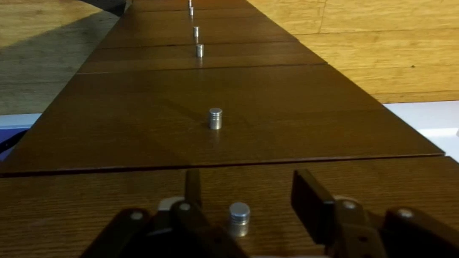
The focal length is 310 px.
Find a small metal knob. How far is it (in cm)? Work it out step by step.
Pixel: (215, 112)
Edge pixels: (215, 108), (215, 129)
Size in the image = 129 − 108 = 21 px
True size ≈ 1.9 cm
Distance = focal length × true size ÷ size in the image = 310 × 1.9 ÷ 21 = 28.0 cm
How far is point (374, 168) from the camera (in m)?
0.227
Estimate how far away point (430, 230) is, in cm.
10.5
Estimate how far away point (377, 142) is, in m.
0.256
